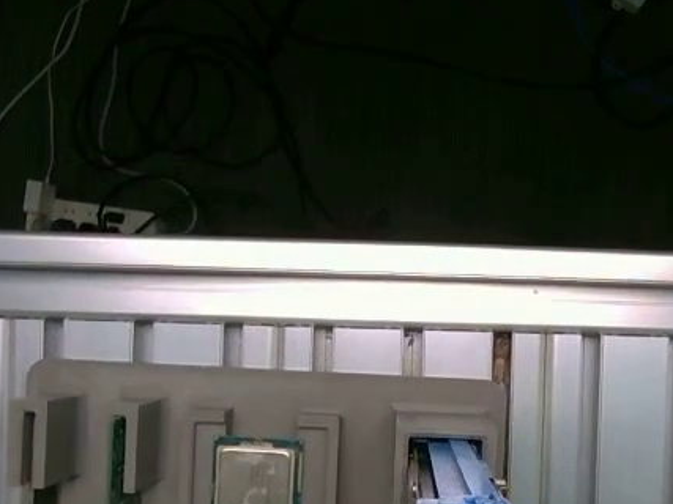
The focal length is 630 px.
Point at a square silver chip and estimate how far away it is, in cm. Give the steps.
Position in the image: (256, 471)
Opposite edges: (215, 481), (295, 485)
Span in the image = √((295 - 215)² + (485 - 481)²) = 80 px
True span ≈ 3.3 cm
Depth = focal length × true span / span in the image = 630 × 3.3 / 80 = 26.0 cm
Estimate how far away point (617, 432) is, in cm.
28.1
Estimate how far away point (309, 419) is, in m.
0.260
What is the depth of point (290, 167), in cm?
110.2
